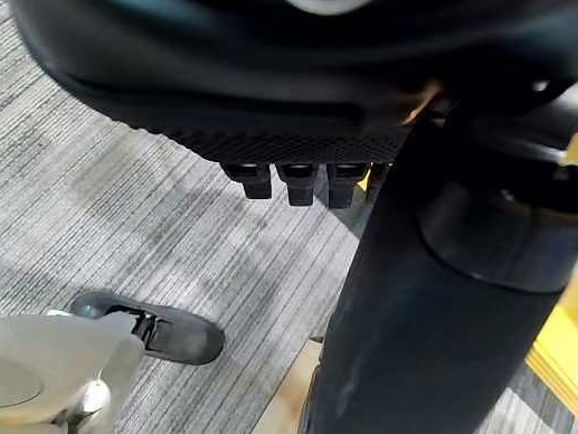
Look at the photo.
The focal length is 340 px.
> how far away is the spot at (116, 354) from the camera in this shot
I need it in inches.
10.4
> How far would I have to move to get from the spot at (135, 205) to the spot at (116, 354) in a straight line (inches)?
11.5
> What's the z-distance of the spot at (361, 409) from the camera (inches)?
2.9
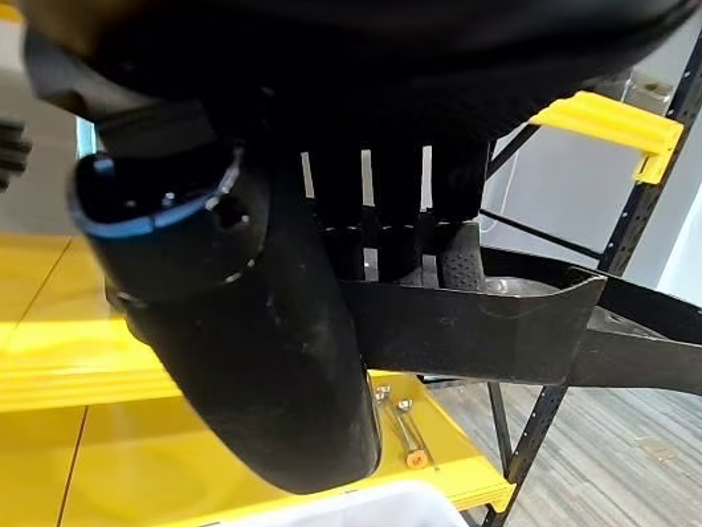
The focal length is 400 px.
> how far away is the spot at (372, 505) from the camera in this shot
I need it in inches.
17.6
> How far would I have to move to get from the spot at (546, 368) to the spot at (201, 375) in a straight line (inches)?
2.9
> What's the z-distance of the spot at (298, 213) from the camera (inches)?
2.6
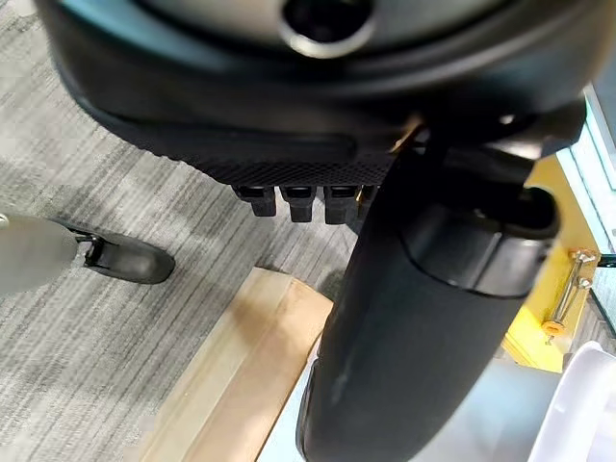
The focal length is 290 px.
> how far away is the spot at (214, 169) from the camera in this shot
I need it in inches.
3.5
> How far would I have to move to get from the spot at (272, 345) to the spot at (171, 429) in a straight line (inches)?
7.8
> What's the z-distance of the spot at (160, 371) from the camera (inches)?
19.8
